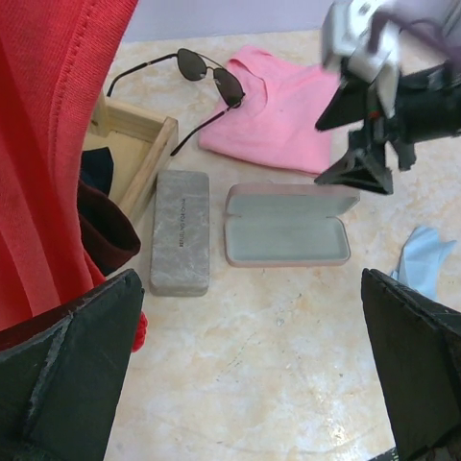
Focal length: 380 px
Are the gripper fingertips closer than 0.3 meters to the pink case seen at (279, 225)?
no

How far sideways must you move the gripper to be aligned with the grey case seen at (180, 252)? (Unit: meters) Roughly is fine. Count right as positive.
-0.08

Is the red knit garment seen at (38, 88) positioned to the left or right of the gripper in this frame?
left

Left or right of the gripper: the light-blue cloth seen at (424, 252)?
right

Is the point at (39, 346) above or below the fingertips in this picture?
below

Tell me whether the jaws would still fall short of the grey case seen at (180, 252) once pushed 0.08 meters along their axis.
yes

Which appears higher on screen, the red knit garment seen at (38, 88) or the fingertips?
the red knit garment seen at (38, 88)

